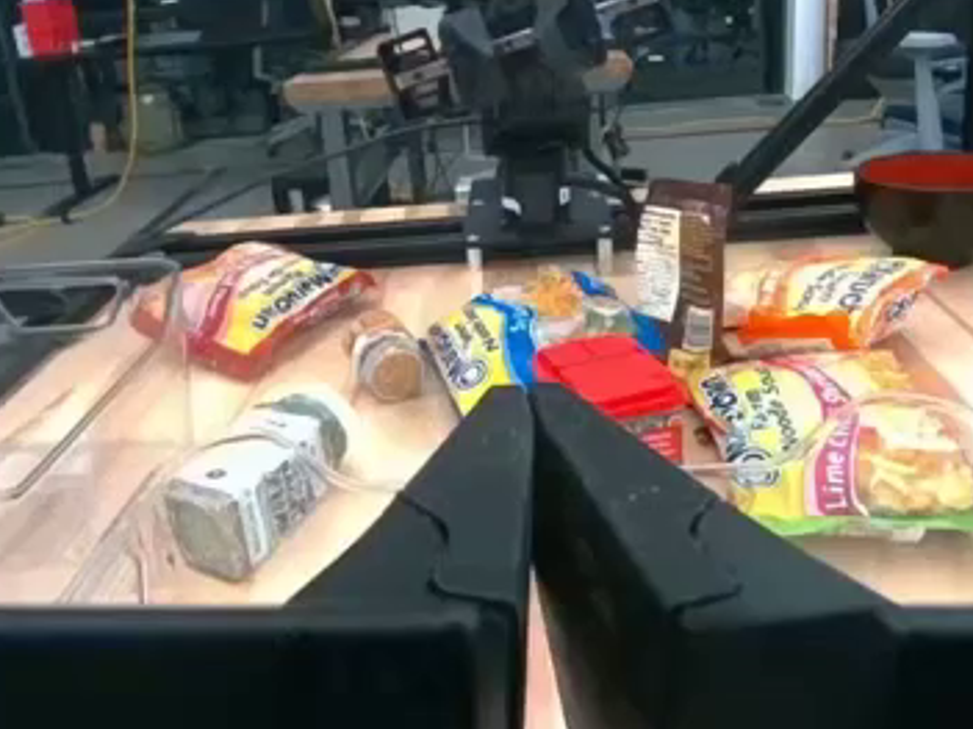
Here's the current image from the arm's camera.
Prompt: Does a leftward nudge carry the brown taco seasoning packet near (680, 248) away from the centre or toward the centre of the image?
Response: Toward the centre

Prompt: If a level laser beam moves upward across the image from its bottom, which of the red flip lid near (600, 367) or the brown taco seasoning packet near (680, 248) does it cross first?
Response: The red flip lid

